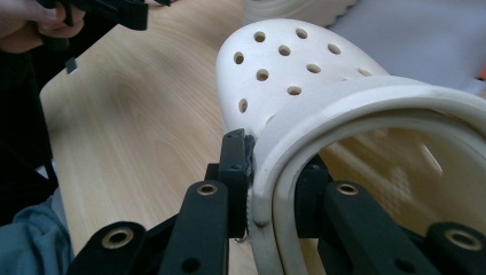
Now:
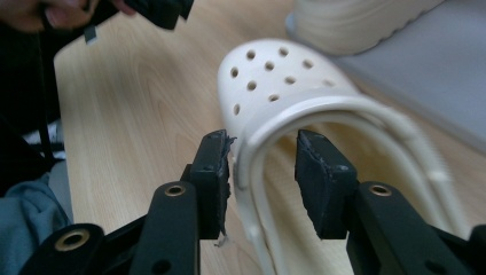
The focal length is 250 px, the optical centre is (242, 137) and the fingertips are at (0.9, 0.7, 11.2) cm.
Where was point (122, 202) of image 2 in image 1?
[112, 210]
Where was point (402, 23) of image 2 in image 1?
[342, 9]
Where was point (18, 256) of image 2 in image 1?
out of view
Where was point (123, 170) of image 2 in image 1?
[111, 181]
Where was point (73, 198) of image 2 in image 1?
[68, 216]
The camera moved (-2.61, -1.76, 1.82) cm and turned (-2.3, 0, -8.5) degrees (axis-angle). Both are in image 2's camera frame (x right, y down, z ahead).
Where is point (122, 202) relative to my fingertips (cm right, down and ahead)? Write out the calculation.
Same point in image 1: (112, 210)
Lens distortion: small
With the camera's turn undone = (112, 210) rotated by (2.3, 0, 8.5) degrees = (105, 180)
Parallax in y = 180 - 202 = -22 px
Pixels from centre = 180 - 137 = 43 px
Depth = (focal length × move down - pixels from centre × move ahead) / parallax = (250 × (-1.76) - 43 × 1.82) / (-22) = (-440 - 78.26) / (-22) = -518.26 / (-22) = 23.6 cm
Right of the camera ≈ -11.4 cm
Down from the camera ≈ 6.2 cm
Offset = (right, down, depth) - fingertips = (-11.4, 6.2, 23.6) - (0.9, 0.7, 11.2) = (-12.3, 5.5, 12.4) cm
Would the fingertips close on that exact spot? no
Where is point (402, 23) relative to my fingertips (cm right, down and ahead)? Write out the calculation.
Same point in image 1: (342, 9)
Lens distortion: small
With the camera's turn undone = (342, 9) rotated by (2.3, 0, 8.5) degrees = (363, 13)
Parallax in x = 363 - 402 = -39 px
Pixels from centre = 363 - 242 = 121 px
Depth = (focal length × move right - pixels from centre × move ahead) / parallax = (250 × (-2.61) - 121 × 1.82) / (-39) = (-652.5 - 220.22) / (-39) = -872.72 / (-39) = 22.4 cm
Right of the camera ≈ 14.5 cm
Down from the camera ≈ -10.3 cm
Offset = (right, down, depth) - fingertips = (14.5, -10.3, 22.4) - (0.9, 0.7, 11.2) = (13.6, -11.0, 11.2) cm
Would the fingertips close on that exact spot? no
